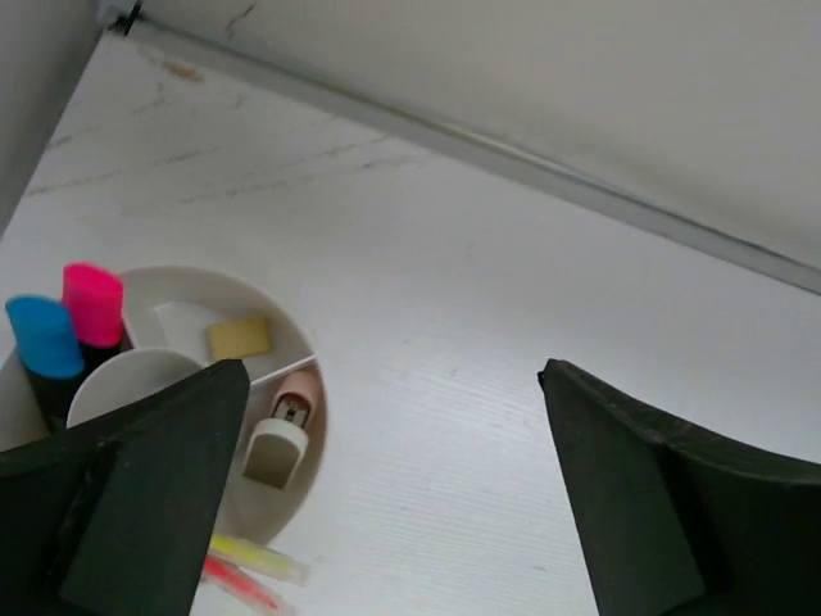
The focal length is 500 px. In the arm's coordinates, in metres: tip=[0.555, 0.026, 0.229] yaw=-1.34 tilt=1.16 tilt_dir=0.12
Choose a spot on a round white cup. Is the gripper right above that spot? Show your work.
Round white cup: at (137, 372)
Spot straight below the gripper: (337, 413)
Error right in the image: about -0.095 m
Error up in the image: about 0.010 m
Image right, in the arm's axes = (cos(yaw), sin(yaw)) = (cos(-1.34), sin(-1.34)) = (0.229, -0.973)
Image up, in the arm's axes = (-sin(yaw), cos(yaw)) = (0.973, 0.229)
Move = error right * image right + error up * image up = -0.095 * (0.229, -0.973) + 0.010 * (0.973, 0.229) = (-0.012, 0.095) m
Target = tip + move = (0.555, 0.026) + (-0.012, 0.095) = (0.543, 0.121) m
Length of the move = sqrt((-0.012)^2 + 0.095^2) = 0.096 m
Lined up (within 0.02 m)? 0.096 >= 0.02, so no
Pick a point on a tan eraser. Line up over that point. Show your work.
Tan eraser: at (237, 339)
Spot straight below the gripper: (337, 413)
Error right in the image: about -0.063 m
Error up in the image: about 0.041 m
Image right, in the arm's axes = (cos(yaw), sin(yaw)) = (cos(-1.34), sin(-1.34)) = (0.229, -0.973)
Image up, in the arm's axes = (-sin(yaw), cos(yaw)) = (0.973, 0.229)
Move = error right * image right + error up * image up = -0.063 * (0.229, -0.973) + 0.041 * (0.973, 0.229) = (0.025, 0.071) m
Target = tip + move = (0.555, 0.026) + (0.025, 0.071) = (0.580, 0.097) m
Length of the move = sqrt(0.025^2 + 0.071^2) = 0.075 m
Already lined up (within 0.02 m)? 0.075 >= 0.02, so no
